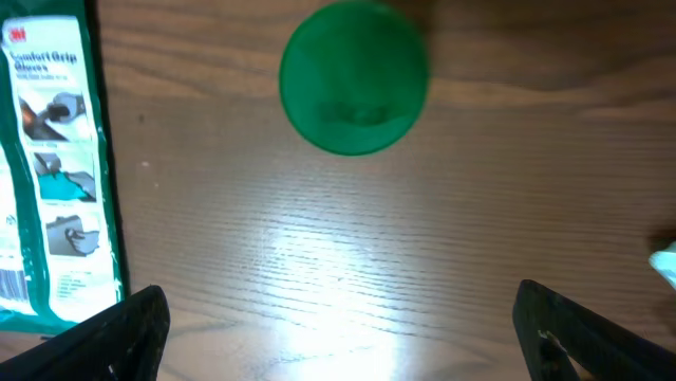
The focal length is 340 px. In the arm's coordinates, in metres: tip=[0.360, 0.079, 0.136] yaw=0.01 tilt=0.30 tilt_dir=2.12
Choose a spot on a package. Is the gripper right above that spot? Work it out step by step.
Package: pixel (61, 266)
Where the gripper would land: (369, 201)
Offset right in the image ~ -0.255 m
Offset up in the image ~ -0.062 m
Image right, in the arm's axes = (cos(yaw), sin(yaw)) = (cos(0.01), sin(0.01)) = (1.000, 0.010)
Image up, in the arm's axes = (-sin(yaw), cos(yaw)) = (-0.010, 1.000)
Move = offset right * image right + offset up * image up = -0.255 * (1.000, 0.010) + (-0.062) * (-0.010, 1.000) = (-0.254, -0.065) m
Target = tip + move = (0.360, 0.079) + (-0.254, -0.065) = (0.106, 0.014) m
Distance to move = sqrt((-0.254)**2 + (-0.065)**2) = 0.262 m
Lined up (within 0.02 m)? 0.262 >= 0.02, so no
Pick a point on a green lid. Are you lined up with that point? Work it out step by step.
Green lid: pixel (353, 72)
Where the gripper would land: (369, 201)
Offset right in the image ~ -0.003 m
Offset up in the image ~ 0.074 m
Image right, in the arm's axes = (cos(yaw), sin(yaw)) = (cos(0.01), sin(0.01)) = (1.000, 0.010)
Image up, in the arm's axes = (-sin(yaw), cos(yaw)) = (-0.010, 1.000)
Move = offset right * image right + offset up * image up = -0.003 * (1.000, 0.010) + 0.074 * (-0.010, 1.000) = (-0.004, 0.074) m
Target = tip + move = (0.360, 0.079) + (-0.004, 0.074) = (0.356, 0.153) m
Distance to move = sqrt((-0.004)**2 + 0.074**2) = 0.074 m
Lined up (within 0.02 m)? 0.074 >= 0.02, so no
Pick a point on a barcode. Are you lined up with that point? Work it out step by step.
Barcode: pixel (19, 294)
Where the gripper would land: (369, 201)
Offset right in the image ~ -0.300 m
Offset up in the image ~ -0.091 m
Image right, in the arm's axes = (cos(yaw), sin(yaw)) = (cos(0.01), sin(0.01)) = (1.000, 0.010)
Image up, in the arm's axes = (-sin(yaw), cos(yaw)) = (-0.010, 1.000)
Move = offset right * image right + offset up * image up = -0.300 * (1.000, 0.010) + (-0.091) * (-0.010, 1.000) = (-0.299, -0.094) m
Target = tip + move = (0.360, 0.079) + (-0.299, -0.094) = (0.061, -0.015) m
Distance to move = sqrt((-0.299)**2 + (-0.094)**2) = 0.313 m
Lined up (within 0.02 m)? 0.313 >= 0.02, so no
